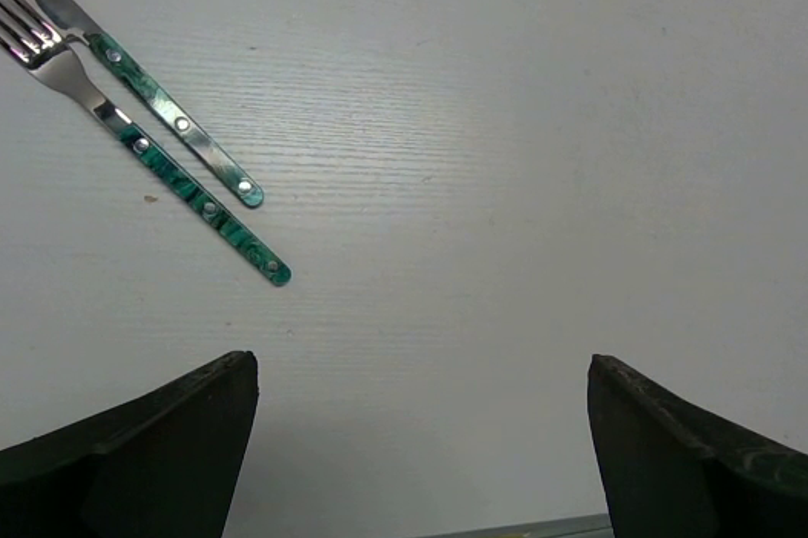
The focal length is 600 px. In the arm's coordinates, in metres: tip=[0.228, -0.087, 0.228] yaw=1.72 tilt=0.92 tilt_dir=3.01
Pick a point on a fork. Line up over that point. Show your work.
Fork: at (0, 11)
Going straight down, the gripper lands at: (307, 324)
Error right in the picture ≈ -0.153 m
Error up in the picture ≈ 0.160 m
Picture right, in the arm's axes = (cos(yaw), sin(yaw)) = (cos(1.72), sin(1.72)) = (-0.149, 0.989)
Picture up, in the arm's axes = (-sin(yaw), cos(yaw)) = (-0.989, -0.149)
Move = error right · picture right + error up · picture up = -0.153 · (-0.149, 0.989) + 0.160 · (-0.989, -0.149) = (-0.135, -0.175) m
New position = tip + move = (0.228, -0.087) + (-0.135, -0.175) = (0.093, -0.262) m
Length of the move = √((-0.135)² + (-0.175)²) = 0.221 m
Already lined up (within 0.02 m)? 0.221 ≥ 0.02, so no
